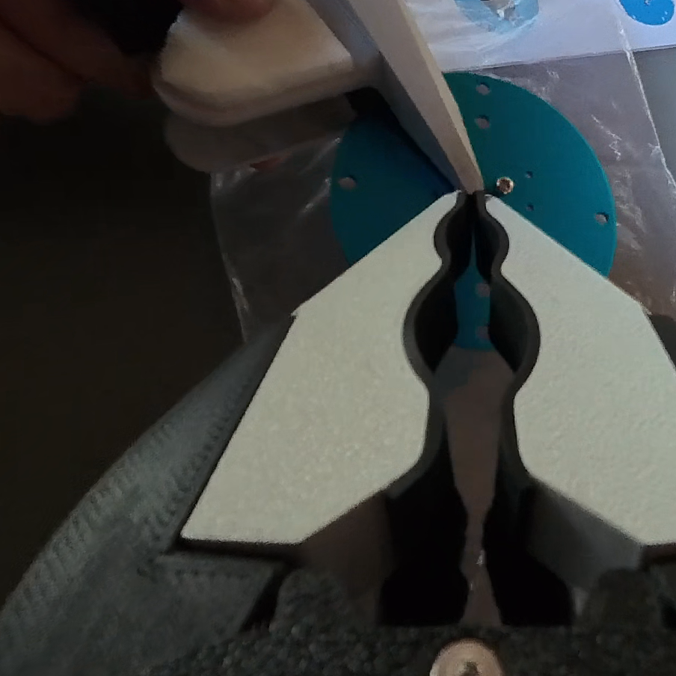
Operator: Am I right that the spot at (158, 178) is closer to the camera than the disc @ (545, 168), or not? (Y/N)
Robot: N
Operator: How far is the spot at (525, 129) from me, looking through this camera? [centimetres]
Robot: 15.9 centimetres
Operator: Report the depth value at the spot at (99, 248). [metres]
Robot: 0.192 metres
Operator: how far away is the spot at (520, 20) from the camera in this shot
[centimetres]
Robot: 22.2 centimetres
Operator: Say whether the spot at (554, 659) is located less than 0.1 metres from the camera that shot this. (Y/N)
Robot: Y
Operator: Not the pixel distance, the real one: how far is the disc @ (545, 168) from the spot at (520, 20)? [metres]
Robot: 0.106 metres
